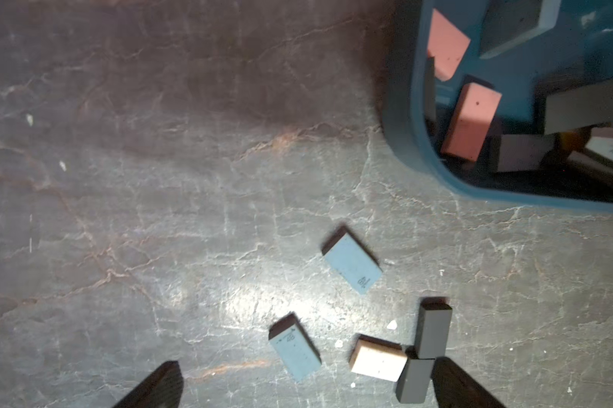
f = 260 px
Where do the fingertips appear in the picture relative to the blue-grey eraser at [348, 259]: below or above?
below
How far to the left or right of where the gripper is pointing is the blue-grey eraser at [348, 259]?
right by 3.2 cm
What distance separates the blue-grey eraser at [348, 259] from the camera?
19.3 cm
